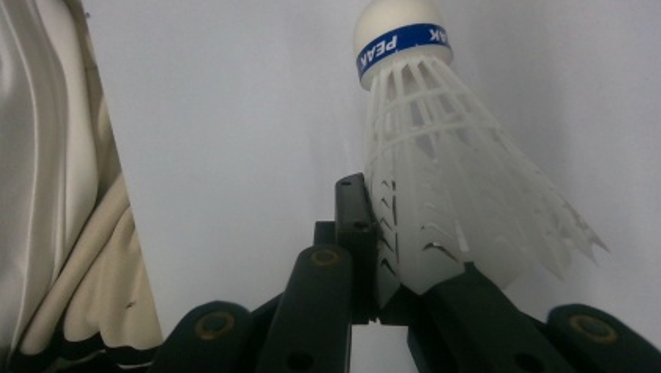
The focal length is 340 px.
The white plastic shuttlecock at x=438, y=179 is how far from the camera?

Depth: 66 millimeters.

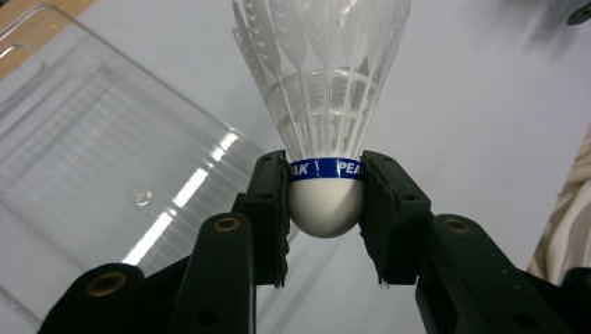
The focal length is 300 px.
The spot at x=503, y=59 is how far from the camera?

Depth: 325 millimeters.

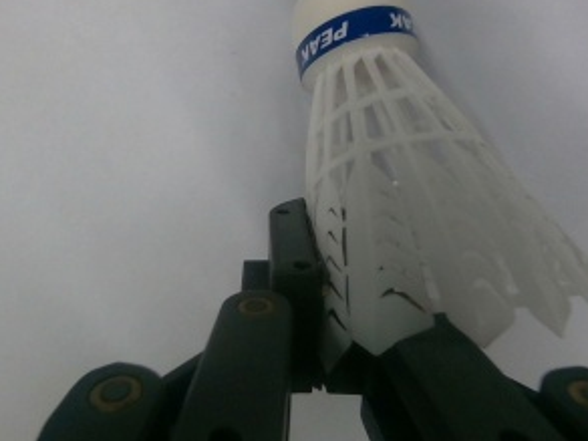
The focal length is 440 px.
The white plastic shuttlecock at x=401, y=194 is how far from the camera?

Depth: 66 millimeters.

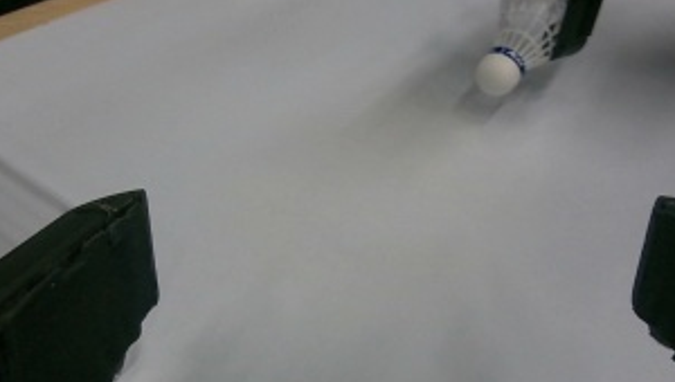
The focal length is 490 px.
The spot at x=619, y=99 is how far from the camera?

Depth: 336 millimeters.

